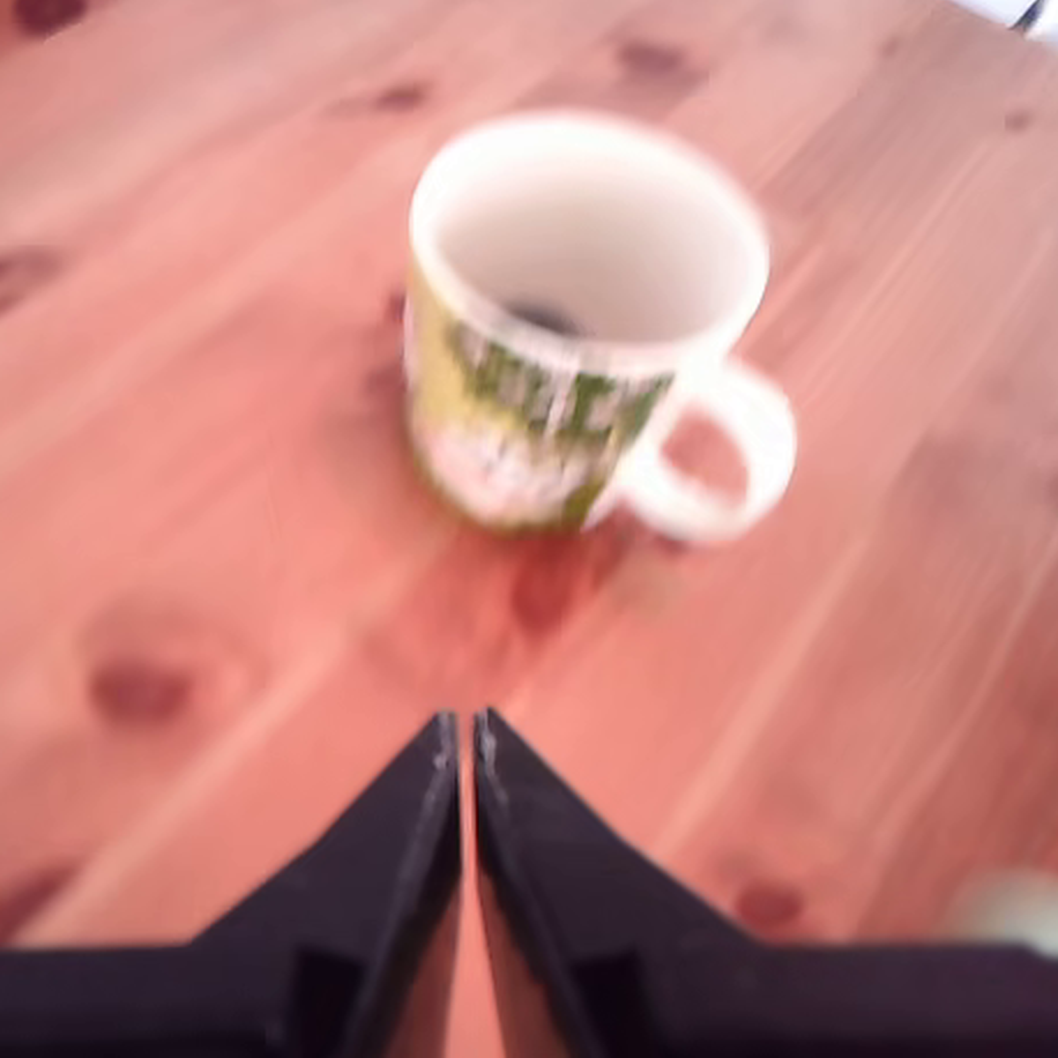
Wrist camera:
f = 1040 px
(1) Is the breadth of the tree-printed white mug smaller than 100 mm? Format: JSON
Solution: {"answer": true}
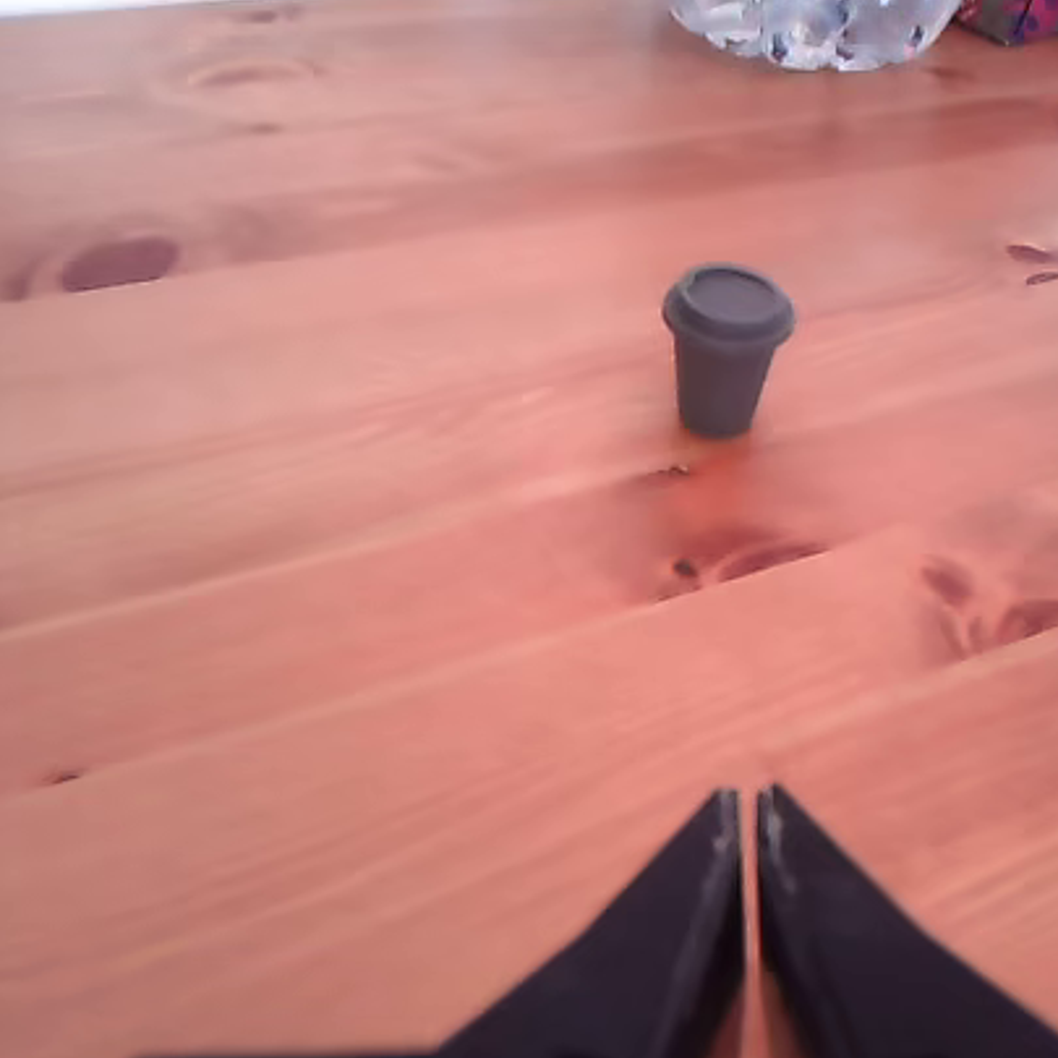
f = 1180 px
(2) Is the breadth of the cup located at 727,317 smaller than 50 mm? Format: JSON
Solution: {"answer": true}
